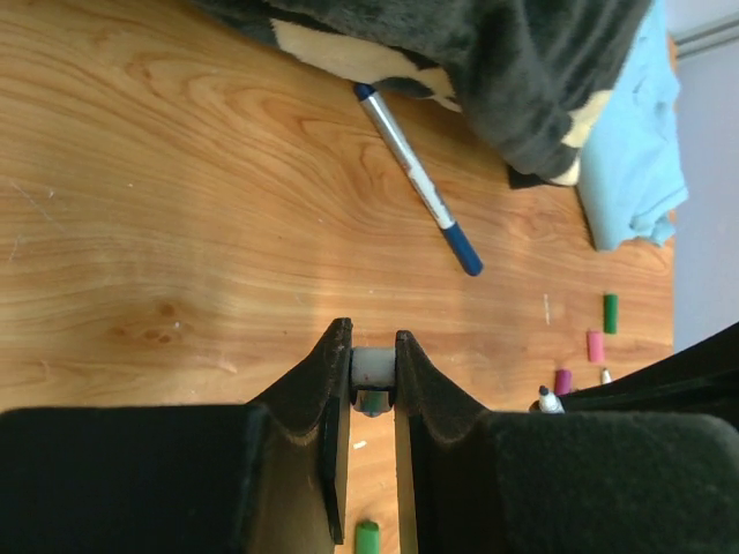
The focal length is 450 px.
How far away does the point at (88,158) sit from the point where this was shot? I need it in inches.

6.3

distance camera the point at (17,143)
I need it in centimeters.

14.7

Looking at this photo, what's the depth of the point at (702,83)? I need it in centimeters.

68.5

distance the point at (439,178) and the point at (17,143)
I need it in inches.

8.5

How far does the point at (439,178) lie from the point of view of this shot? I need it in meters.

0.293

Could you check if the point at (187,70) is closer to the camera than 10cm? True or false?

False

